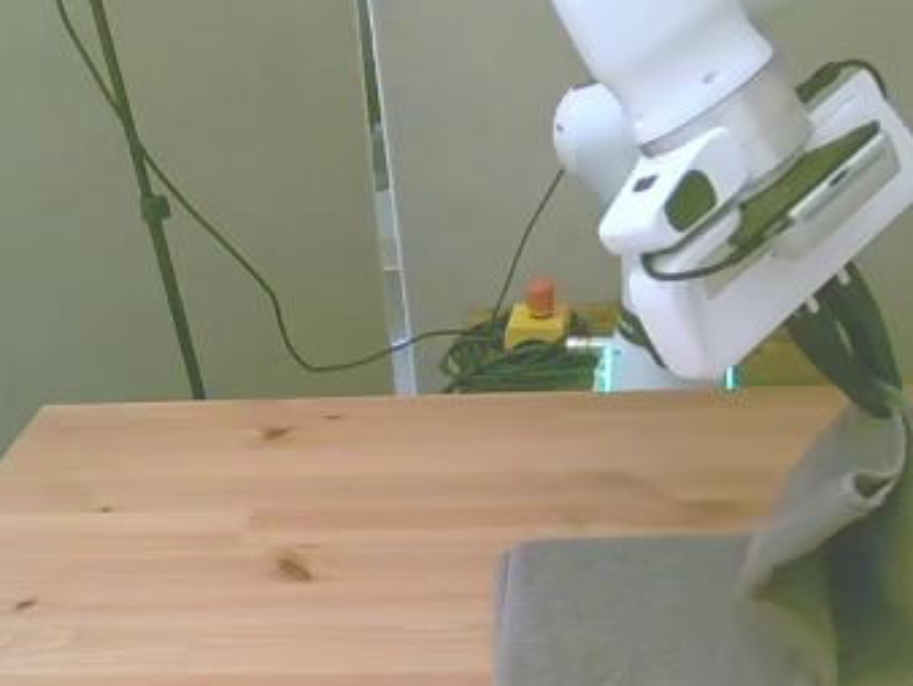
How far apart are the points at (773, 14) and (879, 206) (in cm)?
12.4
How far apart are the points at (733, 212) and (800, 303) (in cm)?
7.7
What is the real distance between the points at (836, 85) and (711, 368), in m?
0.185
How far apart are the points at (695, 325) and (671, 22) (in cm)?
15.4
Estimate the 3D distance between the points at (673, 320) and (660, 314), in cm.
1.0
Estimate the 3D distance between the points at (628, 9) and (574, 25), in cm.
3.4
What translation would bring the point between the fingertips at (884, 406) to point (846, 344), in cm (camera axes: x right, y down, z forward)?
-3.3, -3.5, -3.0
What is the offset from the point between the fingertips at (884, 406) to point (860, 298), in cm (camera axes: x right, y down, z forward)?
-2.5, -6.2, -3.0
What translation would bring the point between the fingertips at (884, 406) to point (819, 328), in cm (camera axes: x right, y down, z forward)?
-5.1, -4.3, -3.8
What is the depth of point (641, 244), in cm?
56.7
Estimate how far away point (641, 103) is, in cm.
56.6
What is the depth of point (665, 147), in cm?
57.1
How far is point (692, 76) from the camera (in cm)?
54.7
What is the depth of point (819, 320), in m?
0.623
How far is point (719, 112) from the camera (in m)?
0.551
